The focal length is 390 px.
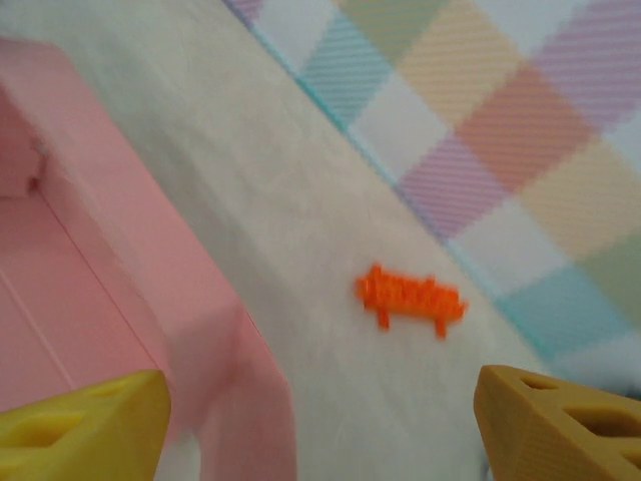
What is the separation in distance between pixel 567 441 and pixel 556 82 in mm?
347

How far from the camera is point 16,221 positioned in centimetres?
23.2

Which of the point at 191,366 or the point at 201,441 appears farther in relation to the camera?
the point at 201,441

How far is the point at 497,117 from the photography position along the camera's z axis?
0.361 m

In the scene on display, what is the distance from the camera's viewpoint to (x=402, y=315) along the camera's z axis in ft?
1.118

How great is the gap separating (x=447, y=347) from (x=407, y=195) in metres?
0.175

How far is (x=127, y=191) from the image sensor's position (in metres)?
0.155

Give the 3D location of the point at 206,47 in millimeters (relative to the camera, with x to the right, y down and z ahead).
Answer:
(-111, -197, 397)

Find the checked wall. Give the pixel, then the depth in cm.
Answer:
[481, 100], 36.2 cm

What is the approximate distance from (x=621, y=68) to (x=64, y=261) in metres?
0.413

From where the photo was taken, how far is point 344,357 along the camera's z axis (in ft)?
0.975

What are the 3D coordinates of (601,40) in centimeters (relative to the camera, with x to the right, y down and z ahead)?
(21.6, -15.2, 29.6)

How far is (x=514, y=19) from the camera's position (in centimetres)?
32.1

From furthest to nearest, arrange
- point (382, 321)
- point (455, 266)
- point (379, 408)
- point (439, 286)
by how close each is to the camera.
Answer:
point (455, 266), point (439, 286), point (382, 321), point (379, 408)

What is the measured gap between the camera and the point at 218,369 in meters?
0.167

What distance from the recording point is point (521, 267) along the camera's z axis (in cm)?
40.8

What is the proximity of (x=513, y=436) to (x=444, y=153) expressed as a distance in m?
0.364

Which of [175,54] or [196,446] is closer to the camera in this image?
[196,446]
